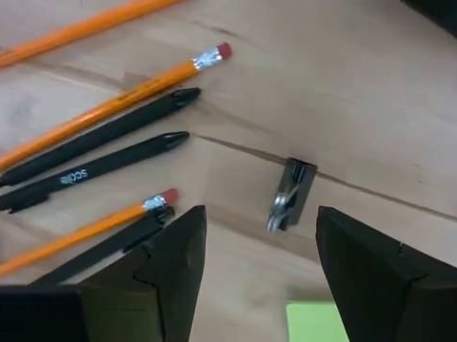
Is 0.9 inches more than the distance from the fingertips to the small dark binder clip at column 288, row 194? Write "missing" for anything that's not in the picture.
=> nope
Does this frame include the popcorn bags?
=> nope
